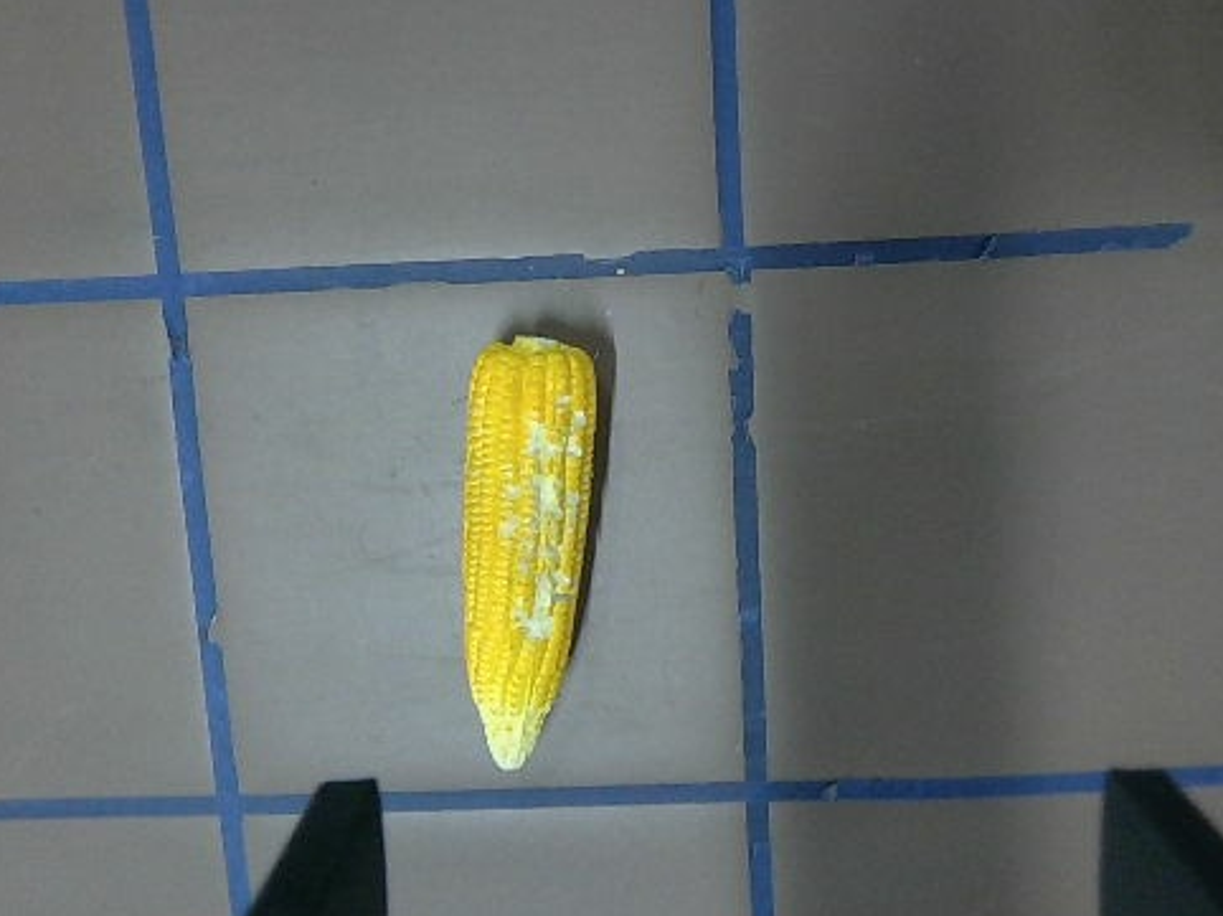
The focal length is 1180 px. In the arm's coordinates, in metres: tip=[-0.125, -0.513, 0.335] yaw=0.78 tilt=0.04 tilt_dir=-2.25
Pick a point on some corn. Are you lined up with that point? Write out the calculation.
Corn: at (529, 432)
Where the gripper would land: (705, 423)
Offset right in the picture ≈ -0.067 m
Offset up in the picture ≈ 0.005 m
Picture right, in the arm's axes = (cos(yaw), sin(yaw)) = (cos(0.78), sin(0.78)) = (0.711, 0.703)
Picture up, in the arm's axes = (-sin(yaw), cos(yaw)) = (-0.703, 0.711)
Move = offset right × picture right + offset up × picture up = -0.067 × (0.711, 0.703) + 0.005 × (-0.703, 0.711) = (-0.051, -0.044) m
Goal = tip + move = (-0.125, -0.513) + (-0.051, -0.044) = (-0.176, -0.557) m
Length of the move = √((-0.051)² + (-0.044)²) = 0.067 m
Lined up (within 0.02 m)? 0.067 ≥ 0.02, so no
